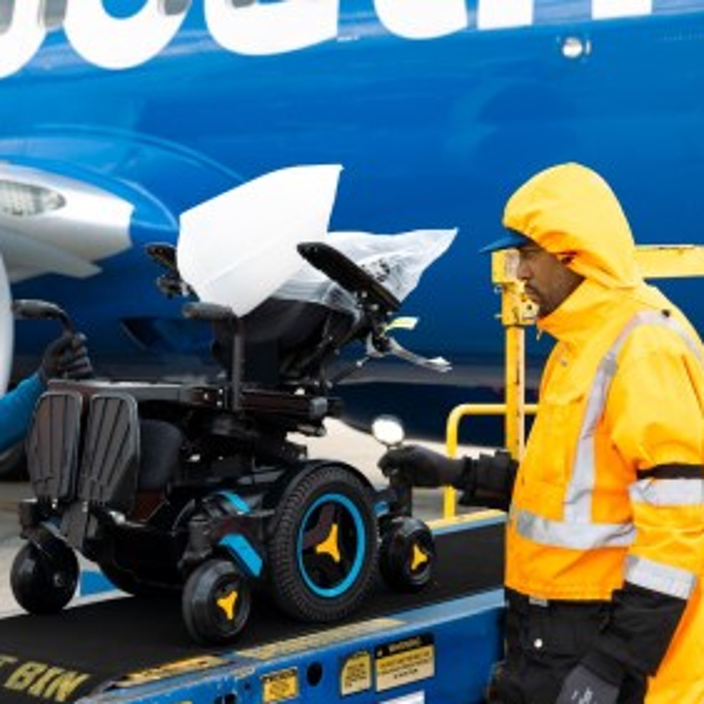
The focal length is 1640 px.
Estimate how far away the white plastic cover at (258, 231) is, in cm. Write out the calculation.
Opposite edges: (176, 262), (339, 180)
True span ~ 32.3 cm
Span in pixels = sqrt((339 - 176)**2 + (262 - 180)**2) = 182 px
Depth = focal length * true span / span in pixels = 1640 * 32.3 / 182 = 291.1 cm
